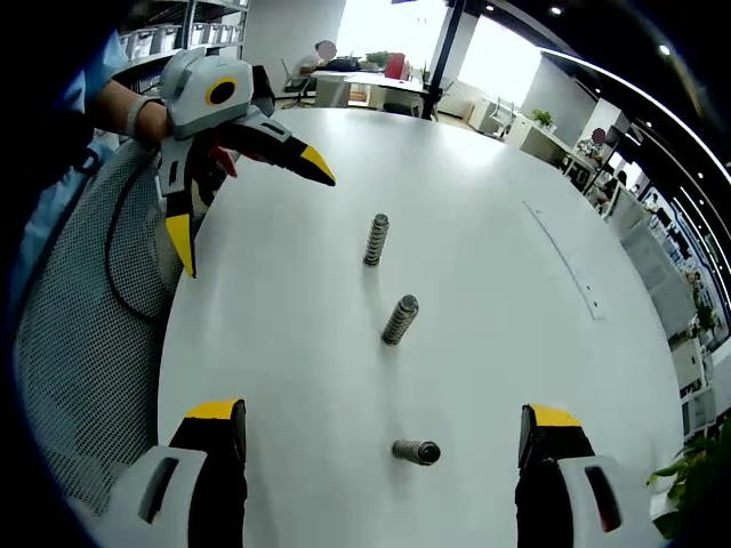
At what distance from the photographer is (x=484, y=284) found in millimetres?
265

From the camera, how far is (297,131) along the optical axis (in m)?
0.427

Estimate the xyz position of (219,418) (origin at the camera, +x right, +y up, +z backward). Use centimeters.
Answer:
(-6.5, -5.2, -7.5)

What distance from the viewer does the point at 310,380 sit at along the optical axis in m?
0.175

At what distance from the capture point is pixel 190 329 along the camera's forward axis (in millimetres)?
172

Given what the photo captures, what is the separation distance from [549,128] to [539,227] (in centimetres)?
405.4

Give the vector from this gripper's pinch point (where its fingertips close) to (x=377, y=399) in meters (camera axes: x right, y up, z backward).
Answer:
(-0.003, -0.022, -0.051)

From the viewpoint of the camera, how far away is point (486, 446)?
16.4 cm

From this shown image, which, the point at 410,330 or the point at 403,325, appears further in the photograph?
the point at 410,330

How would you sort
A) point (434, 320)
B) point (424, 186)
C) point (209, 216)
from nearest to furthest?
point (434, 320) → point (209, 216) → point (424, 186)

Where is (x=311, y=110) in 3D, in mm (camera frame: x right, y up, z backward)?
(-192, 533, -544)

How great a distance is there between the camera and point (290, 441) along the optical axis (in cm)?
14.6

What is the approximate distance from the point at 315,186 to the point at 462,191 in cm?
24.7

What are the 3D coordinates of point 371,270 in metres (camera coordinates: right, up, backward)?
(-0.005, 0.022, -0.246)

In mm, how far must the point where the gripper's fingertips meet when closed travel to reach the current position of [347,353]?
75

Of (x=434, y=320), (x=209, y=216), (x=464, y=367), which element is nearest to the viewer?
(x=464, y=367)

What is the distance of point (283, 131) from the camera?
19.5 centimetres

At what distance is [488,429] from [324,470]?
0.141 m

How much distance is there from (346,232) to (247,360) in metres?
0.173

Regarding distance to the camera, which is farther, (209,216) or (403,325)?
(209,216)

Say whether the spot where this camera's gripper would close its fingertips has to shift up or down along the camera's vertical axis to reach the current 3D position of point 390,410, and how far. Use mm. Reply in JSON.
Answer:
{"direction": "down", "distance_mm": 31}

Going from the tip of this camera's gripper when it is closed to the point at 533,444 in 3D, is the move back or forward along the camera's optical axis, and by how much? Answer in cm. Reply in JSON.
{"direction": "back", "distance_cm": 6.1}

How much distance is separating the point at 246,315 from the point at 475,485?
0.250 meters

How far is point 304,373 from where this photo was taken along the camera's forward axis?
0.177 m

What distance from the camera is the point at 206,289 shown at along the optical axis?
0.648 ft

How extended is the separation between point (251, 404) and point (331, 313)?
0.344 ft

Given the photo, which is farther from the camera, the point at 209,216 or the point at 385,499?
the point at 209,216
